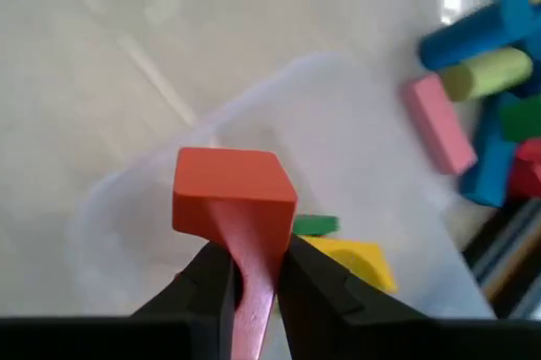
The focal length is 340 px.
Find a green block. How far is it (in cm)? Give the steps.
Location: (531, 119)
Endpoints: (529, 98), (536, 136)
Apparent size = √((536 - 529)² + (136 - 98)²) = 39 px
Physical size ≈ 2.9 cm
Depth = focal length × physical size / apparent size = 340 × 2.9 / 39 = 25.3 cm
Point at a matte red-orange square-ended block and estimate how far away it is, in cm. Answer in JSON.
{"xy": [233, 193], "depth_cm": 8.3}
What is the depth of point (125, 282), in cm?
19.7
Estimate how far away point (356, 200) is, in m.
0.245
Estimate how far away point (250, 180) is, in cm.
9.1
